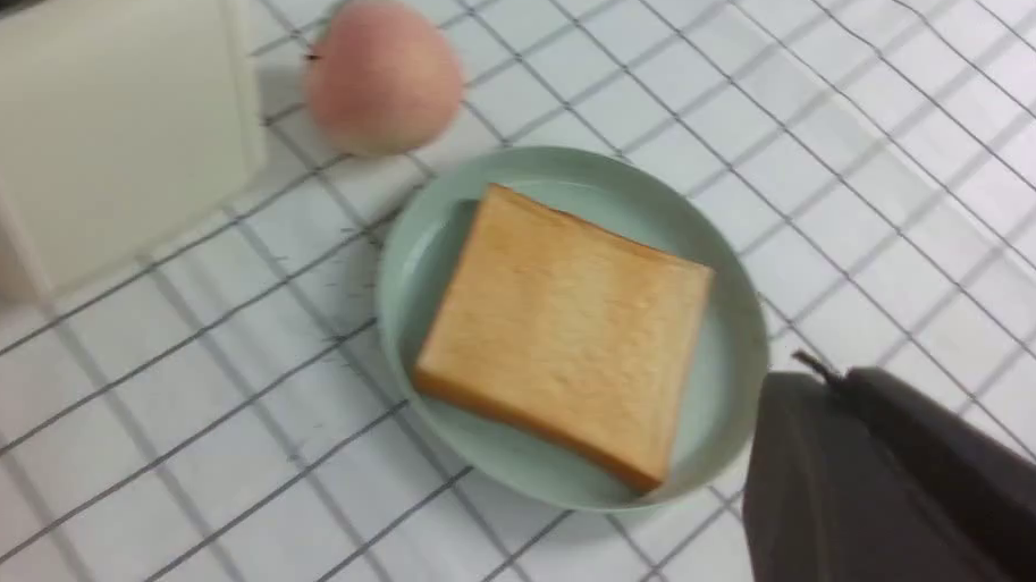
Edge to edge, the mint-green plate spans 18.7 centimeters.
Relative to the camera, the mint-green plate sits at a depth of 52.4 centimeters.
